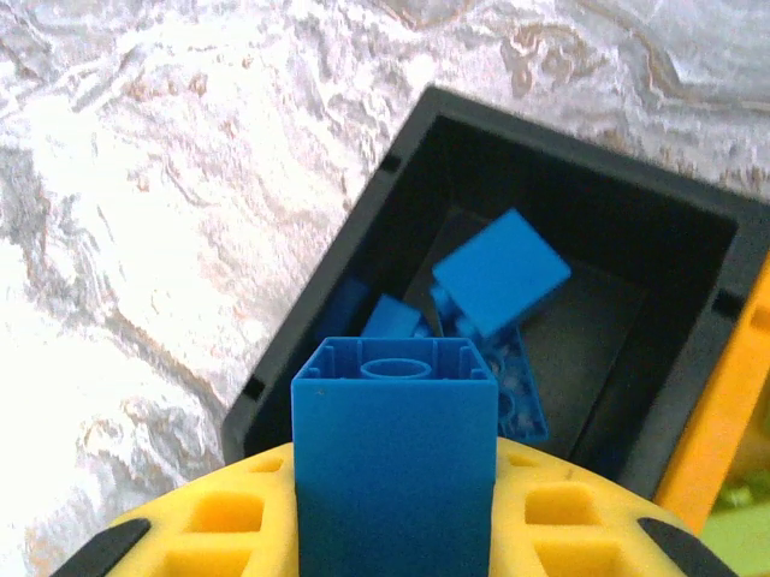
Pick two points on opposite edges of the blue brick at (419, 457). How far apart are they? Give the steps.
Real size ~ 3.2 cm
Edge pixels: (294, 457), (496, 457)
Apparent size = 496 - 294 = 202 px
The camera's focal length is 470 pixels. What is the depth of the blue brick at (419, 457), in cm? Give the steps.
Distance from the camera = focal length * real size / apparent size = 470 * 3.2 / 202 = 7.4 cm
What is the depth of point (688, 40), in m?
0.24
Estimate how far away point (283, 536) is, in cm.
6.7
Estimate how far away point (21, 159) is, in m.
0.31
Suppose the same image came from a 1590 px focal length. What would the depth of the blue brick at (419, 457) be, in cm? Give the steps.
Distance from the camera = focal length * real size / apparent size = 1590 * 3.2 / 202 = 25.2 cm
